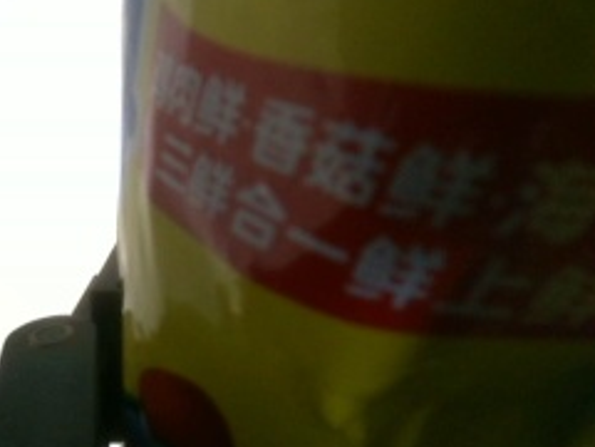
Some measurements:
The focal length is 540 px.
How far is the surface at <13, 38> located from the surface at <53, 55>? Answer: 29mm
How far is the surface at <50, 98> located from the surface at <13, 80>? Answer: 29mm
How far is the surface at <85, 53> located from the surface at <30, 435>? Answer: 251mm
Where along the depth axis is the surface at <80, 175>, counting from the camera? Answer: 299mm
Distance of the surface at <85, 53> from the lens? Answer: 267mm
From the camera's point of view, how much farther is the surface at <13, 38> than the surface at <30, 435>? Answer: 157mm
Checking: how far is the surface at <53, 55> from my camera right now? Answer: 243mm
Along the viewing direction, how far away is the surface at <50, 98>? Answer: 251mm
